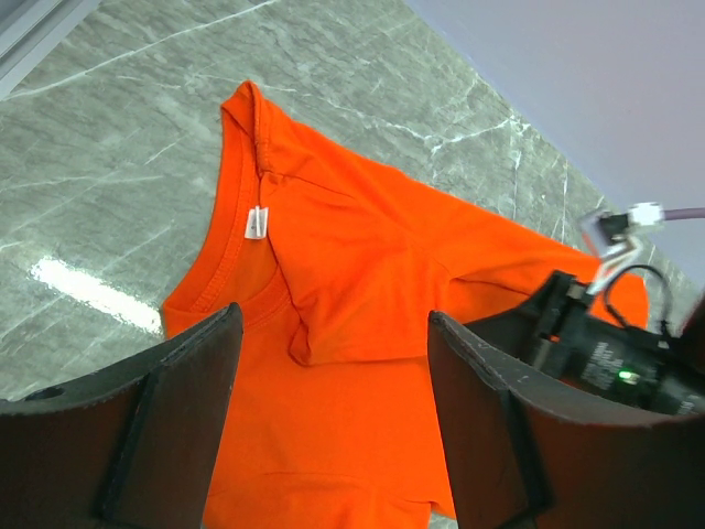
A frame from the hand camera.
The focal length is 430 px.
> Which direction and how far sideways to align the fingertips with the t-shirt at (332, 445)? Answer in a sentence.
To be in line with the t-shirt, the fingertips should slide 1.0 cm to the left.
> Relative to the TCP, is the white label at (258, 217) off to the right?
no
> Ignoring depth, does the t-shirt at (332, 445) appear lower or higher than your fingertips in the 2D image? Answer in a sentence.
In the 2D image, the t-shirt at (332, 445) appears lower than the fingertips.
